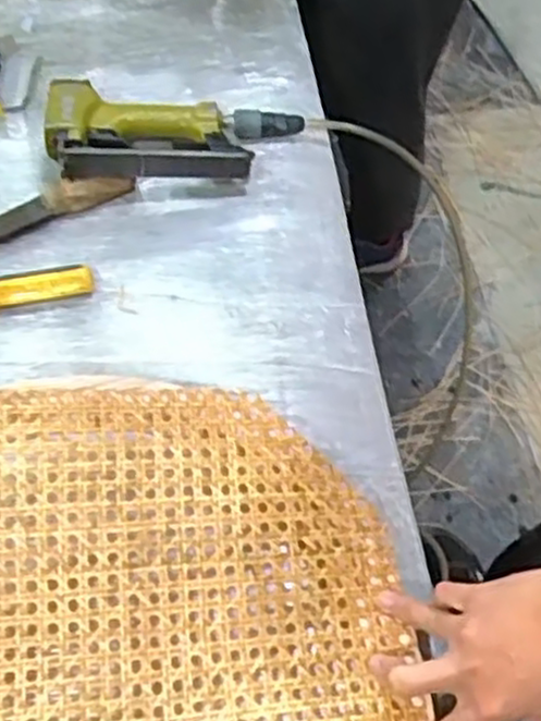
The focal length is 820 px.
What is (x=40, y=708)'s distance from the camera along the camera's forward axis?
1.741ft

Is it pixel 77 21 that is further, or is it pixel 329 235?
pixel 77 21

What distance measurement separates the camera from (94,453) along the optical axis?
580 mm

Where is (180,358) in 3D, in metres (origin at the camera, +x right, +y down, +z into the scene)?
(-0.078, -0.002, 0.718)

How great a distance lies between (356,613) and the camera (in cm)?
59.2

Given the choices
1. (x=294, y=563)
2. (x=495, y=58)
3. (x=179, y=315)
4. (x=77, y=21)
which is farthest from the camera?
(x=495, y=58)

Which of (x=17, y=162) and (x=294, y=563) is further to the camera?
(x=17, y=162)

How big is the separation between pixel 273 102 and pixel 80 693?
0.586 m

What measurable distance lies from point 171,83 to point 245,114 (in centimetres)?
10.4

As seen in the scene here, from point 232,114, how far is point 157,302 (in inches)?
8.64

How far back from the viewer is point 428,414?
1.527 meters

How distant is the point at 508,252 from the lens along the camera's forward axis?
1.707 m

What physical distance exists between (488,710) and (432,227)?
1339 mm

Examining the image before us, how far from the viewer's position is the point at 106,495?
0.573m

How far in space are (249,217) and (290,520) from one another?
1.054 feet

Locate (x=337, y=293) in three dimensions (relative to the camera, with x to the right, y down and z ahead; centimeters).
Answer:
(6.3, -6.2, 76.1)

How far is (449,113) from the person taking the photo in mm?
1869

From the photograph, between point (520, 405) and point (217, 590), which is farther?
point (520, 405)

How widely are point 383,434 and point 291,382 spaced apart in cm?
9.2

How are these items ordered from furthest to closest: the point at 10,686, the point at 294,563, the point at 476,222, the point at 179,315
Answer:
1. the point at 476,222
2. the point at 179,315
3. the point at 294,563
4. the point at 10,686

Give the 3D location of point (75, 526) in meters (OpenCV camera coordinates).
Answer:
(-0.131, 0.112, 0.563)

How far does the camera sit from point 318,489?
61.1cm

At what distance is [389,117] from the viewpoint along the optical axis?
3.766ft
